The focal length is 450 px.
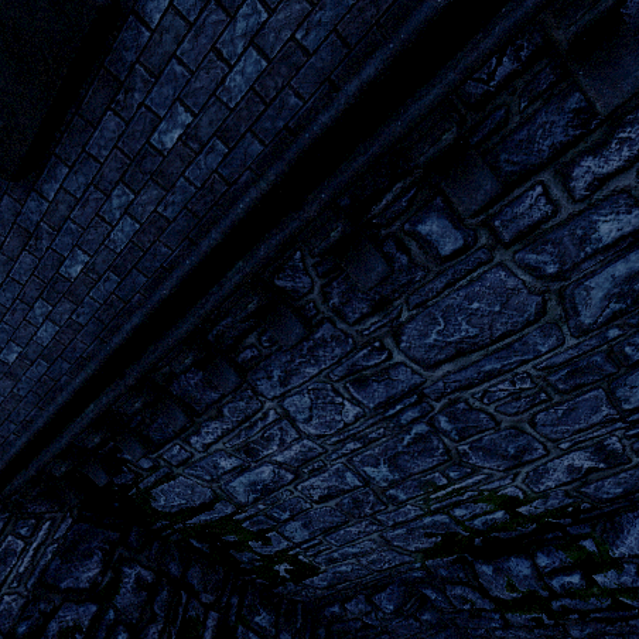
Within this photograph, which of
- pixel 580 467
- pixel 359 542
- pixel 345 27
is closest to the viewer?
pixel 345 27

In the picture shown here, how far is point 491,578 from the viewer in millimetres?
6686

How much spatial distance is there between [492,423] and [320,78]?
401 cm

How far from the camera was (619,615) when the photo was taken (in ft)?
20.2

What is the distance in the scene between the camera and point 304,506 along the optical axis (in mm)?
6492

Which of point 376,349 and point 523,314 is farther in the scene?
point 376,349

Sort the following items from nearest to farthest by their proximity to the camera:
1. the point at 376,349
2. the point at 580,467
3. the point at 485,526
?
the point at 376,349 → the point at 580,467 → the point at 485,526

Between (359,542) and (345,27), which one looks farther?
(359,542)

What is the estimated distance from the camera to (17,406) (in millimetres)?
4878

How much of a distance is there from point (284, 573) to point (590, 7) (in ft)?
27.5

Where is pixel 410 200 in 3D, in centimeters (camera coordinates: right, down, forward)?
(71, -94, 376)

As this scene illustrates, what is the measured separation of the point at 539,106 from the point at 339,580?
7654mm

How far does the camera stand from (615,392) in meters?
4.77

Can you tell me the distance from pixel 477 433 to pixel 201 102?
4403mm

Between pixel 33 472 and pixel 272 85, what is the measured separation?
5.83 m

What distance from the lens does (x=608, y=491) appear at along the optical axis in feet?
18.8

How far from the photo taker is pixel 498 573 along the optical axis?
664 centimetres

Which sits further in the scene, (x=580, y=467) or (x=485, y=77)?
(x=580, y=467)

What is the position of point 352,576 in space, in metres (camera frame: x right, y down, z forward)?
(0.57, 4.51, 7.65)

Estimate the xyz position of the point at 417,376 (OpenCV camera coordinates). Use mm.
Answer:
(1026, 625, 4845)

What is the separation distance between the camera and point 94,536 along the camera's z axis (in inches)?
270

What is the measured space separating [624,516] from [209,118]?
263 inches

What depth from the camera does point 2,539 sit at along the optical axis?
6014 millimetres
